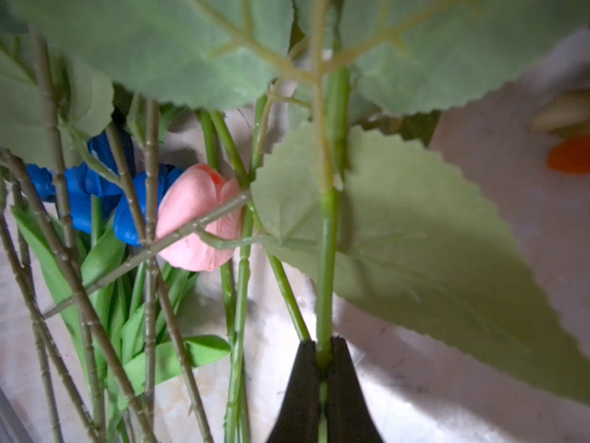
Operator: the depth at pixel 166,227 (centimetres)? A rough figure will do.
Robot: The depth of pixel 166,227 is 11 centimeters.
Operator: From this vantage point, how far off is pixel 426,378 (centimetres)? A rough figure will do.
Robot: From where the picture was taken, pixel 426,378 is about 9 centimeters away.
Operator: Pixel 521,103 to pixel 426,378, how far (centimetres)? A rough figure will do.
Robot: Between pixel 521,103 and pixel 426,378, the distance is 9 centimeters.
Operator: What distance separates pixel 198,211 from pixel 453,353 (centimetres)? A rough figure will do.
Robot: The real-world distance between pixel 198,211 and pixel 453,353 is approximately 11 centimeters.
